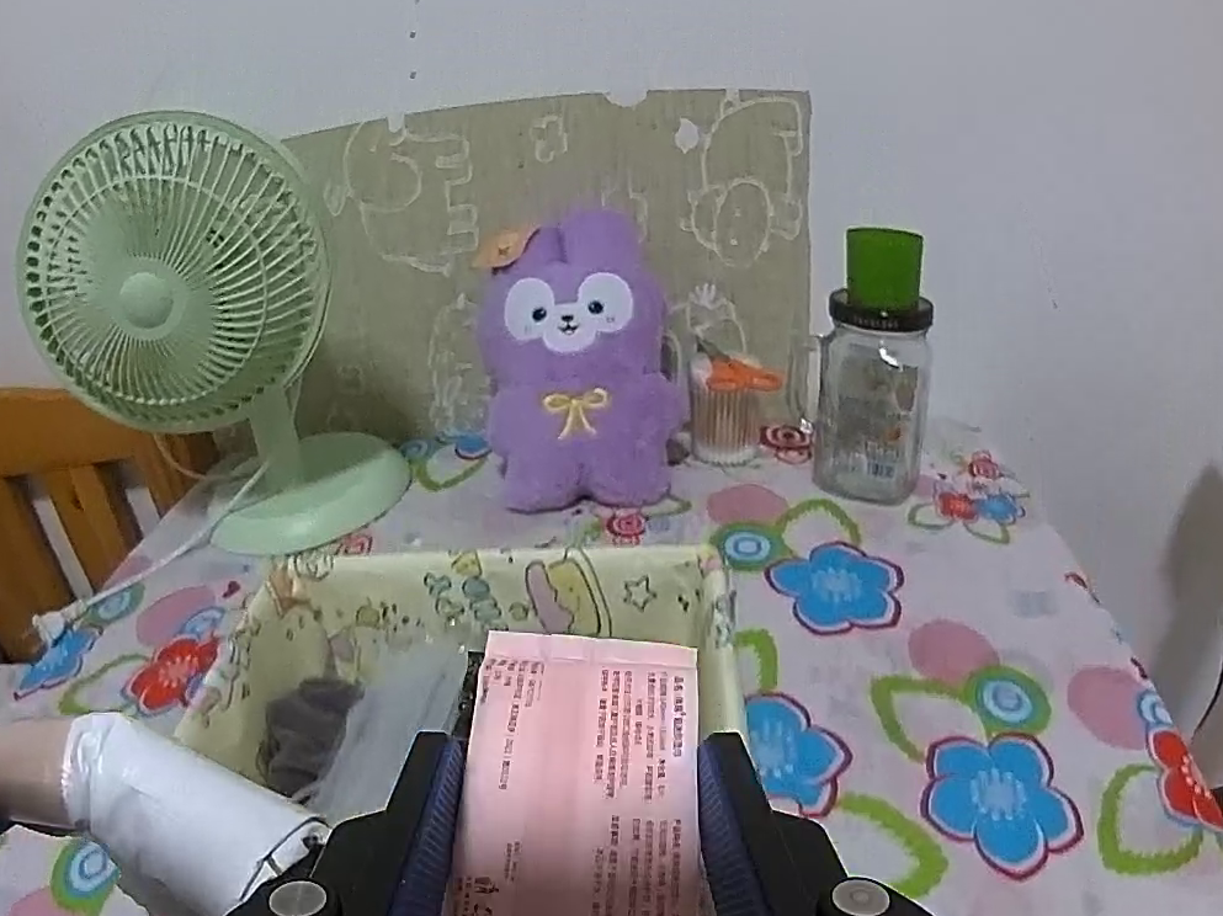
- In the robot's view, is the purple plush toy seen at 585,411 wider than 22 cm? Write 1 for yes and 0 for no.
= 0
- Can you tell me if the purple plush toy seen at 585,411 is right or left of the green desk fan seen at 175,256 in this shot?
= right
- Which vertical direction in the frame gets the purple plush toy seen at 585,411 over to the green desk fan seen at 175,256?
= up
